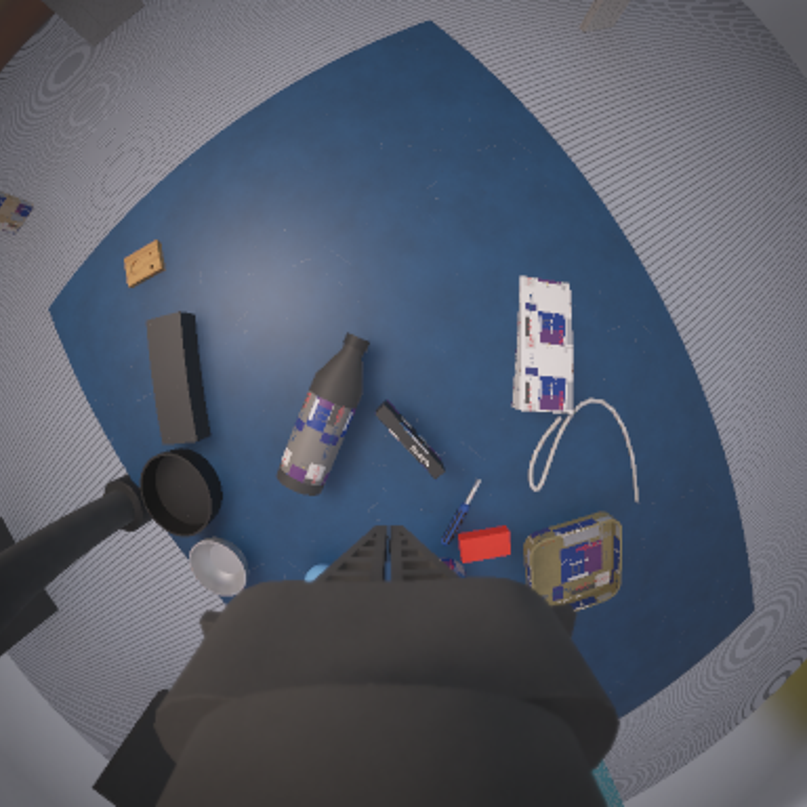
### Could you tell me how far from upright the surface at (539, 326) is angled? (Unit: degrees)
~78°

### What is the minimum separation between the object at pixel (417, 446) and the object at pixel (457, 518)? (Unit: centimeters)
~5.6 cm

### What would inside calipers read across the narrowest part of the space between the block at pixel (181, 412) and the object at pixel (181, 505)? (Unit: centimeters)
~1.1 cm

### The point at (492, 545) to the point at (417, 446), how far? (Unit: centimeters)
~18.8 cm

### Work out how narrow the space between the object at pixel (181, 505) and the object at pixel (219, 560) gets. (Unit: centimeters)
~1.3 cm

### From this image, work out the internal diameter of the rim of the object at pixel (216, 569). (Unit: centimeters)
~8.9 cm

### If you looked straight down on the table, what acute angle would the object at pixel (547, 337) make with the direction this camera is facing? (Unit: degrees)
~4°

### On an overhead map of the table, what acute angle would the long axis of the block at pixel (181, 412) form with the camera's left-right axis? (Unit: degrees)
~83°

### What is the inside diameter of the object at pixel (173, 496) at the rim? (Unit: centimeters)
~11.9 cm

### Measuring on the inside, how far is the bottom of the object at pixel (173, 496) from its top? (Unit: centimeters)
~3.5 cm

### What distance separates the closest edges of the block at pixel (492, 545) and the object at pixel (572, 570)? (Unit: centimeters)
~2.5 cm

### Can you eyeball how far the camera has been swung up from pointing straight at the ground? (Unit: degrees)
~6°

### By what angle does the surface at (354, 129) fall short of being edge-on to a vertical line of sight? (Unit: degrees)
~90°

